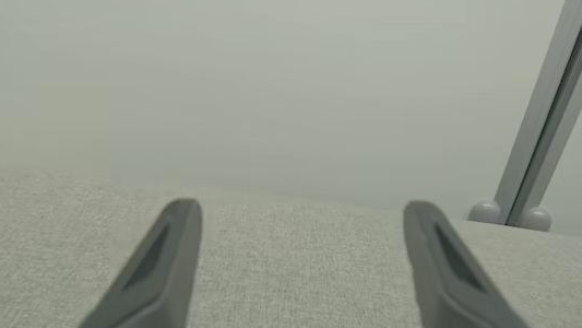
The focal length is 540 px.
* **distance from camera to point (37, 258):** 0.314 m
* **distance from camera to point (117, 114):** 0.713 m
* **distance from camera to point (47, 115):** 0.724 m
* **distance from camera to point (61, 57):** 0.689 m
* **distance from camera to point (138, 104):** 0.705 m
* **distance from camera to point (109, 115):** 0.714 m
